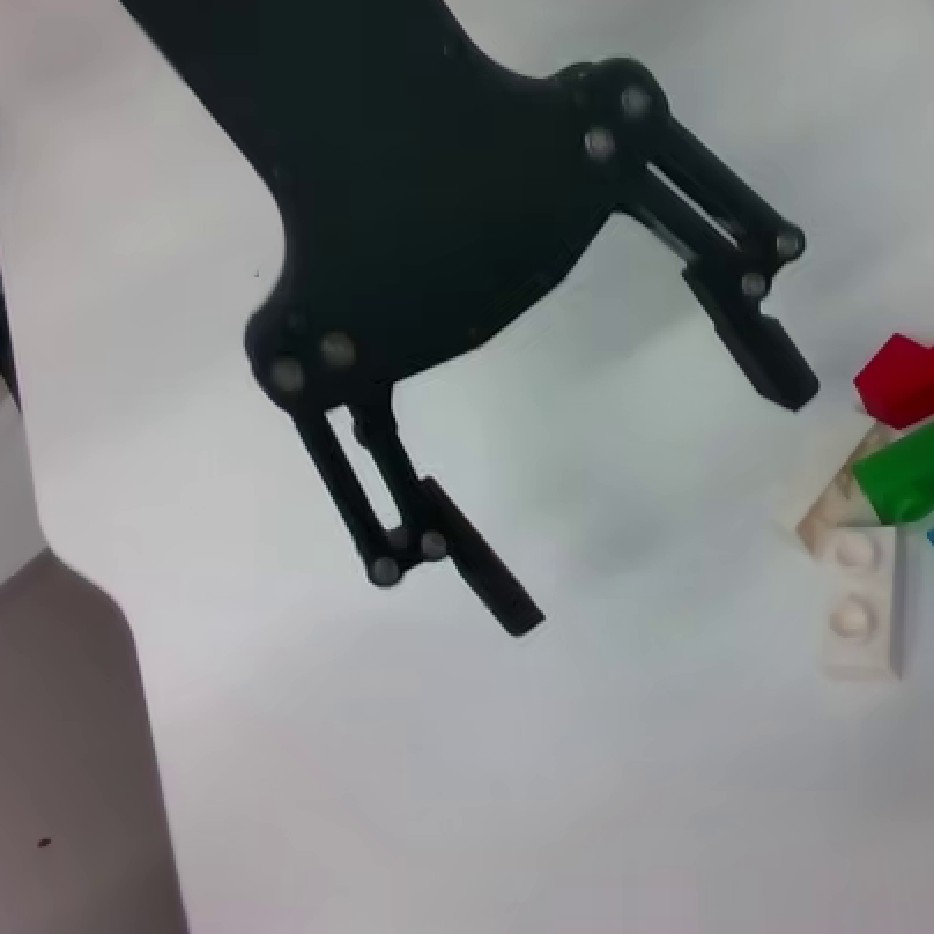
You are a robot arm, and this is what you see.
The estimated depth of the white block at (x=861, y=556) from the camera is 12.0 inches.
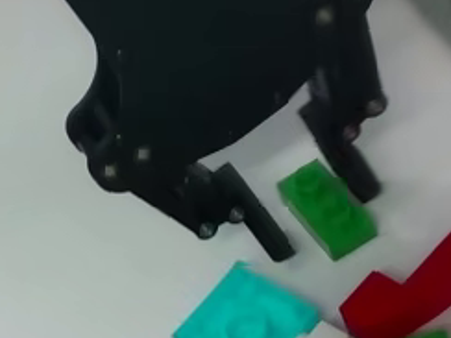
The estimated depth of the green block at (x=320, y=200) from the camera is 13.7 inches.
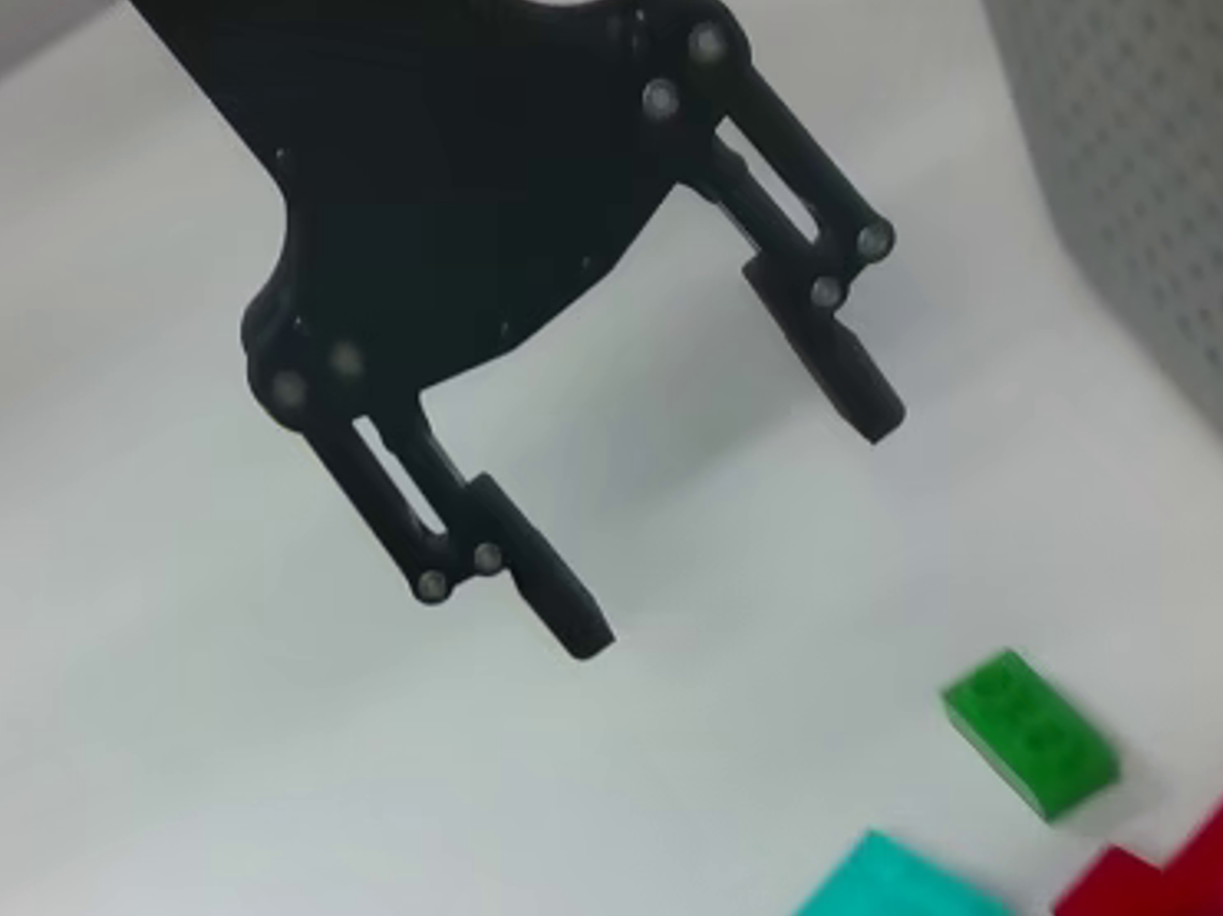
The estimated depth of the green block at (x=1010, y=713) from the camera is 14.3 inches.
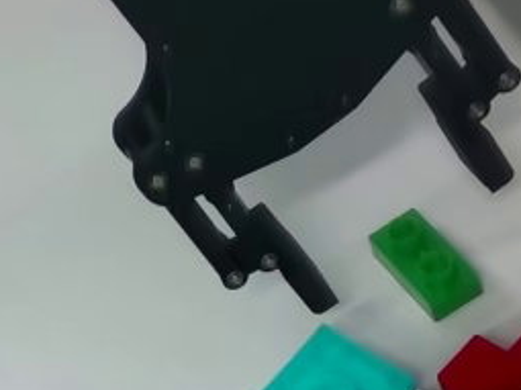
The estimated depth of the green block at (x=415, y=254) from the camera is 13.8 inches.
